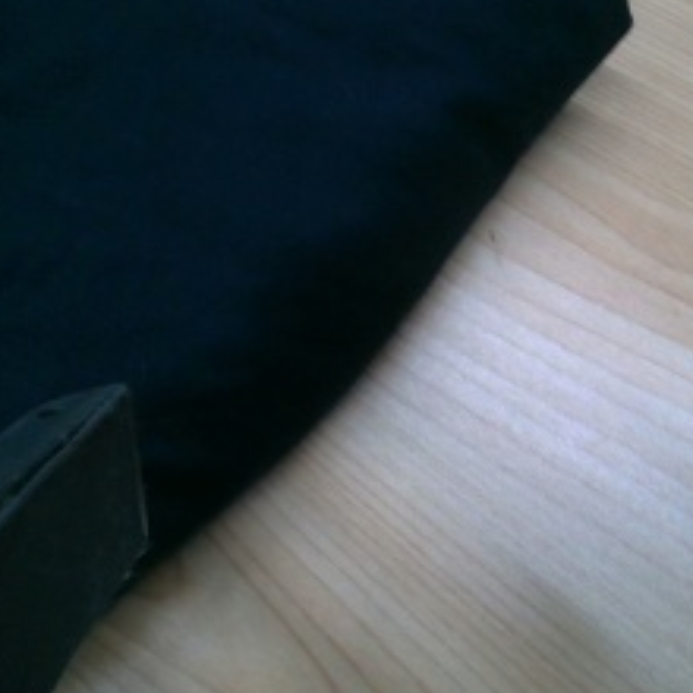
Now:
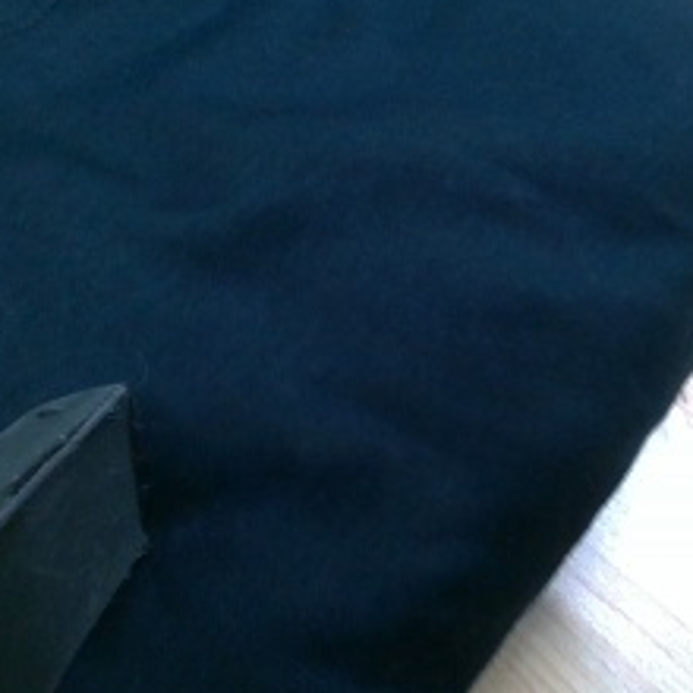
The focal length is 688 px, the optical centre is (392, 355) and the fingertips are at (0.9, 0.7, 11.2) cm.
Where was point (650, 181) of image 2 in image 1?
[407, 17]
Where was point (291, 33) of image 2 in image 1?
out of view
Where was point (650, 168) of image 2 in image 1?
[406, 6]
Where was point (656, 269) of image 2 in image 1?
[416, 91]
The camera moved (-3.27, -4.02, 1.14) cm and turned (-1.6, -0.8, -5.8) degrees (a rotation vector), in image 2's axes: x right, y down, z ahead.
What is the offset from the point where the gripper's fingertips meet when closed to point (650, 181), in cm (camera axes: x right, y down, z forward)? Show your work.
In image 1: (407, 17)
Lens distortion: small
With the camera's turn undone = (407, 17) rotated by (1.6, 0.8, 5.8) degrees = (452, -4)
Parallax in x = 452 − 650 = -198 px
Pixels from centre = 452 − 392 = 60 px
Depth = (focal length × move right − pixels from centre × move ahead) ÷ parallax = (688 × (-3.27) − 60 × 1.14) ÷ (-198) = (-2249.76 − 68.4) ÷ (-198) = -2318.16 ÷ (-198) = 11.7 cm
Right of the camera = (x − centre x) × depth ÷ focal length = (650 − 392) × 11.7 ÷ 688 = 4.4 cm
Down from the camera = (y − centre y) × depth ÷ focal length = (181 − 355) × 11.7 ÷ 688 = -3.0 cm
From the fingertips = (right, down, depth) − fingertips = (4.4, -3.0, 11.7) − (0.9, 0.7, 11.2) = (3.5, -3.7, 0.5) cm
Would closing now pinch that exact spot? no
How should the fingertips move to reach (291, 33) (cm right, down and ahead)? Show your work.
In image 1: out of view, so can't triangulate
Estimated depth ≈ 13.8 cm
Right of the camera = (x − centre x) × depth ÷ focal length = (291 − 392) × 13.8 ÷ 688 = -2.0 cm
Down from the camera = (y − centre y) × depth ÷ focal length = (33 − 355) × 13.8 ÷ 688 = -6.5 cm
From the fingertips = (right, down, depth) − fingertips = (-2.0, -6.5, 13.8) − (0.9, 0.7, 11.2) = (-2.9, -7.2, 2.6) cm
Would closing now pinch that exact spot? no
